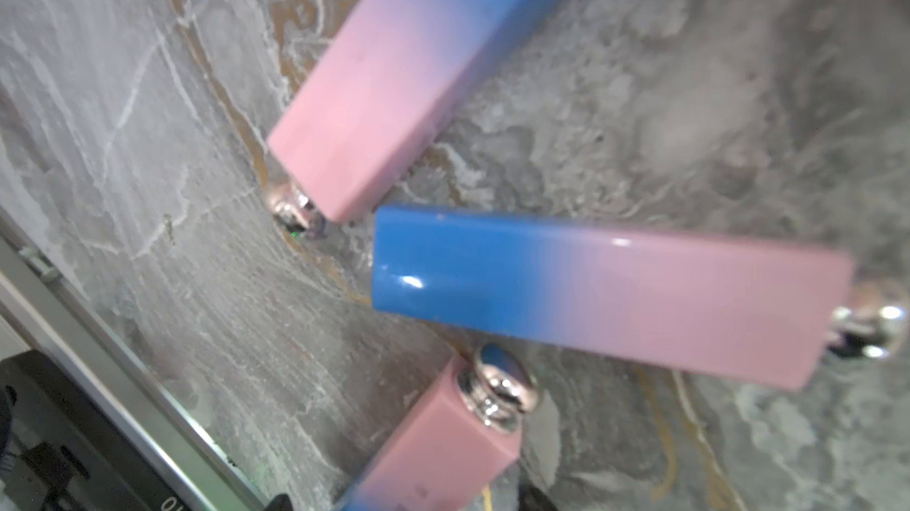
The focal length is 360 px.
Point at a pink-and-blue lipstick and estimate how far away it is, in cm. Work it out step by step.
Pixel: (431, 451)
Edge pixels: (384, 445), (462, 508)
Size in the image = sqrt((462 - 384)^2 + (508 - 445)^2) = 100 px
Real size ≈ 2.1 cm
Distance from the camera = focal length * real size / size in the image = 360 * 2.1 / 100 = 7.6 cm
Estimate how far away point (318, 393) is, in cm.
10.4
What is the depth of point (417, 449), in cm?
7.7
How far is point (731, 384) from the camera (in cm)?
7.2
